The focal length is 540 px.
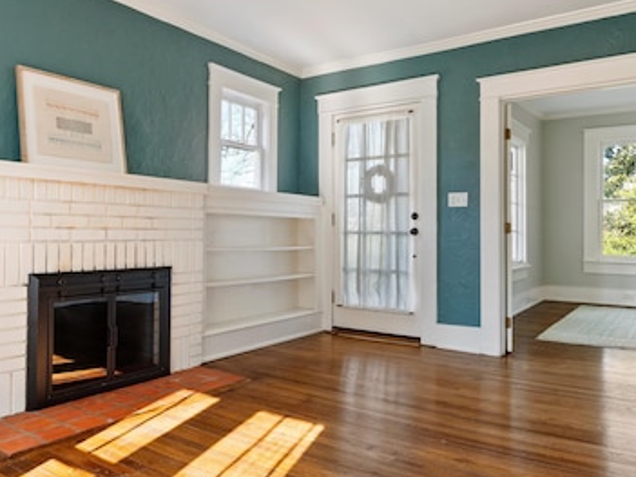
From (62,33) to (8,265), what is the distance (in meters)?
1.58

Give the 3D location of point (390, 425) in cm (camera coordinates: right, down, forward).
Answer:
(37, 97, 287)

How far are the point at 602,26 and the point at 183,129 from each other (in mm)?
3314

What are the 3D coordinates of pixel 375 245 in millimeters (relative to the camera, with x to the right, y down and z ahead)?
(549, 63, 5221)

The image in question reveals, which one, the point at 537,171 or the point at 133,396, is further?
the point at 537,171

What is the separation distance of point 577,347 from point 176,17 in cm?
441

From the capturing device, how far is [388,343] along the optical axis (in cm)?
493

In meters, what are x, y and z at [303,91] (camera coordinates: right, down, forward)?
(-0.16, -1.55, 5.64)

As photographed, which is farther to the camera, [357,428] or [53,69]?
[53,69]

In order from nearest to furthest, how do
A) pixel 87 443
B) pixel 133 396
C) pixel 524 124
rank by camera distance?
pixel 87 443 → pixel 133 396 → pixel 524 124

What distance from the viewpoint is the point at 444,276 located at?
4775 mm

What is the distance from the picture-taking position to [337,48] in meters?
4.93

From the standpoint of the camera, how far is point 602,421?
2976 mm

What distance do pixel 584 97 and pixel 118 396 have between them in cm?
650

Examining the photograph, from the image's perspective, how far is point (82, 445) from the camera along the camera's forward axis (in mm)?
2531

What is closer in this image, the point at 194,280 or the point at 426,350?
the point at 194,280

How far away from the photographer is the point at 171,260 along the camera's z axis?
377cm

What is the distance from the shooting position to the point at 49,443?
2.52m

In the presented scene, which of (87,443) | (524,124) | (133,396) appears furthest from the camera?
(524,124)

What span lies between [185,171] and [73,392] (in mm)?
1888

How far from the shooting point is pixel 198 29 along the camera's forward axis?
4.37 metres

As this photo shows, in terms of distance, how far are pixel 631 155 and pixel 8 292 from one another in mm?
7758

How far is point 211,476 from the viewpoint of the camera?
7.35 feet
